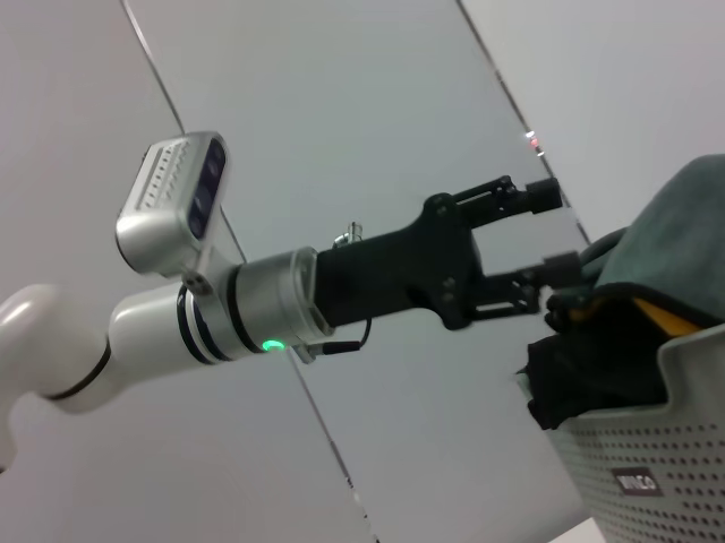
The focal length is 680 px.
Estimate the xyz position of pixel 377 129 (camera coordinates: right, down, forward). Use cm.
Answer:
(1.0, -18.1, 85.9)

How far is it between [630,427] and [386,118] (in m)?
0.526

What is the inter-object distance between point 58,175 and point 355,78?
0.368 meters

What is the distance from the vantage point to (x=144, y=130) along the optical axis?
79.8 centimetres

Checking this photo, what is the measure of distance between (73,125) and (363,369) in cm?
43.1

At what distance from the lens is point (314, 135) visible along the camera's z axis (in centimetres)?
84.3

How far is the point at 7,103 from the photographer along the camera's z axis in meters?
0.767

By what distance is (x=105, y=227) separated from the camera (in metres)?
0.771

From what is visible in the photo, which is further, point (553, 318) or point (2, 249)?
point (2, 249)

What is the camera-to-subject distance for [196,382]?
0.765m

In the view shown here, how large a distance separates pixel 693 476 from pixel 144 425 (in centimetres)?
55.0

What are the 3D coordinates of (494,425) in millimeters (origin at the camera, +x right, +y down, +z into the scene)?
(148, 182, 818)

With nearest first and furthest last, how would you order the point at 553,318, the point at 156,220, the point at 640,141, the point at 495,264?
the point at 156,220
the point at 553,318
the point at 640,141
the point at 495,264

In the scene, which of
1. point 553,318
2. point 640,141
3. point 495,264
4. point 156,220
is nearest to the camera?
point 156,220

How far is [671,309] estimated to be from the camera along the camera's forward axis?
0.396 meters

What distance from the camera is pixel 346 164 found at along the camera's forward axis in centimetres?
84.5

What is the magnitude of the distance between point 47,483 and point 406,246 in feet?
1.743

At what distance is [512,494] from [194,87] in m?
0.611

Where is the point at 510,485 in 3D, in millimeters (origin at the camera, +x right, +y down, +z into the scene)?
(164, 250, 809)

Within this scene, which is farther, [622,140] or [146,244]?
[622,140]

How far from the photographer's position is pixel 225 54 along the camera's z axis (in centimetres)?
83.8

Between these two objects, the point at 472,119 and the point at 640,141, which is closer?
the point at 640,141

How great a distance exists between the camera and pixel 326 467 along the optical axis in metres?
0.782
